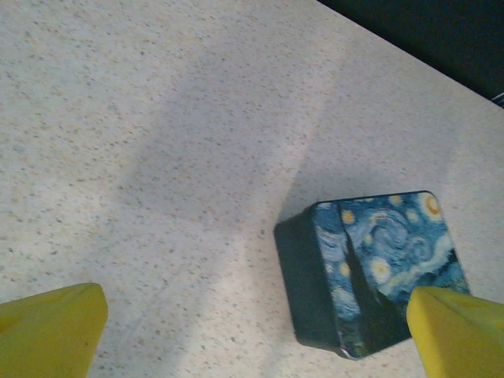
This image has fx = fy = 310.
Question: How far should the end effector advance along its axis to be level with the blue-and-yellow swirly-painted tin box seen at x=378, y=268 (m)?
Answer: around 0.14 m

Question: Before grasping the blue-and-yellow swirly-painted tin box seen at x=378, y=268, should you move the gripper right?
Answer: yes

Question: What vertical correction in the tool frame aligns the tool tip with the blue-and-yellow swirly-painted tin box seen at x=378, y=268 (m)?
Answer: down: 0.11 m

